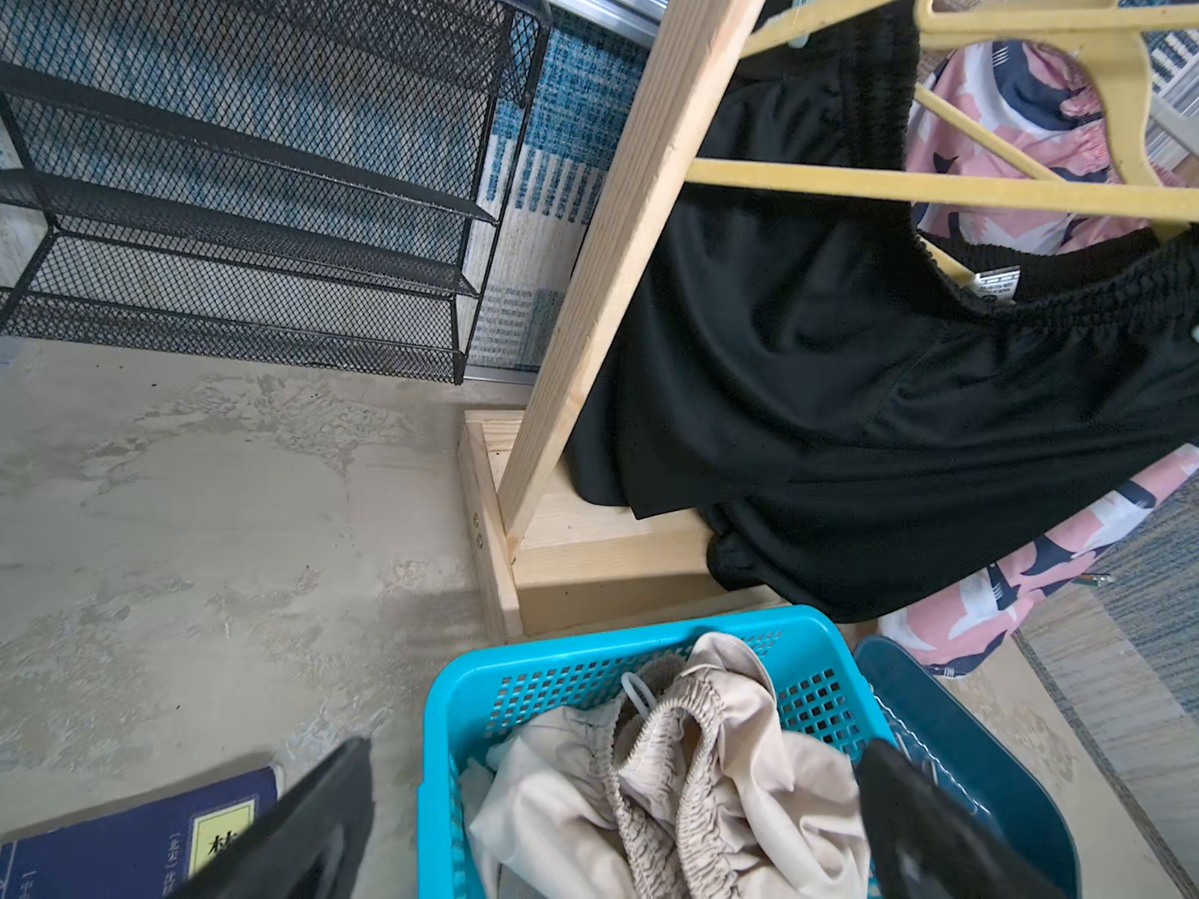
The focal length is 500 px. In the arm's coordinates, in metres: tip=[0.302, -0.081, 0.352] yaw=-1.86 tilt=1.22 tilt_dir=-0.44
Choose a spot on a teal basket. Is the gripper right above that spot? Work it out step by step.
Teal basket: pixel (494, 688)
Spot straight below the gripper: (455, 840)
Error right in the image ≈ 0.010 m
Error up in the image ≈ 0.074 m
Image right, in the arm's axes = (cos(yaw), sin(yaw)) = (cos(-1.86), sin(-1.86)) = (-0.285, -0.958)
Image up, in the arm's axes = (-sin(yaw), cos(yaw)) = (0.958, -0.285)
Move = error right × image right + error up × image up = 0.010 × (-0.285, -0.958) + 0.074 × (0.958, -0.285) = (0.068, -0.031) m
Goal = tip + move = (0.302, -0.081) + (0.068, -0.031) = (0.370, -0.112) m
Distance to move = √(0.068² + (-0.031)²) = 0.075 m
Lined up (within 0.02 m)? 0.075 ≥ 0.02, so no
